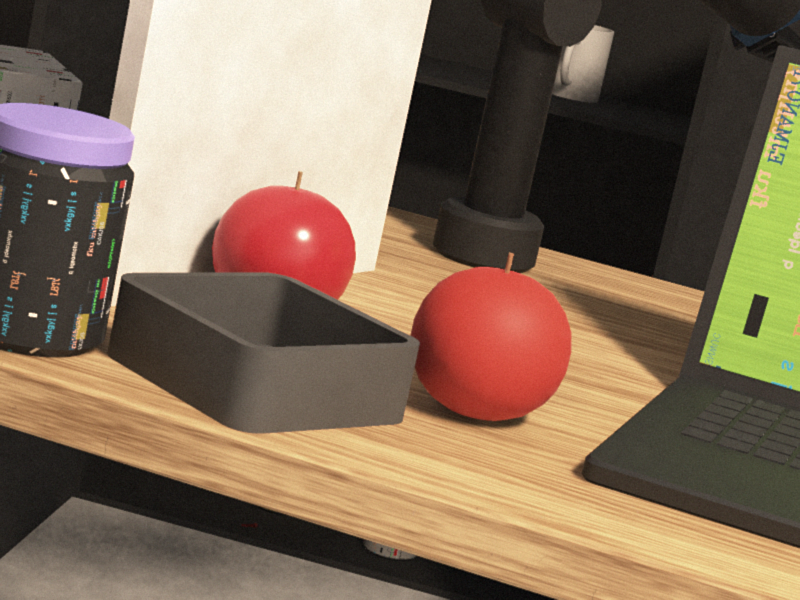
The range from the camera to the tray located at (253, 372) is 0.980 meters.
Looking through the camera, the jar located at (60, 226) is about 1.011 meters away.
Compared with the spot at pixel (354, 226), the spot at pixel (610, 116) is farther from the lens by 1.272 meters.
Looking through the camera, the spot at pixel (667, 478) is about 1.013 meters away.
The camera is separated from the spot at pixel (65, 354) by 1.037 meters.
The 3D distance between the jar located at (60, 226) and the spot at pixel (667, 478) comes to 0.310 meters.
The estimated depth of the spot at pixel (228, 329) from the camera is 1.109 meters.
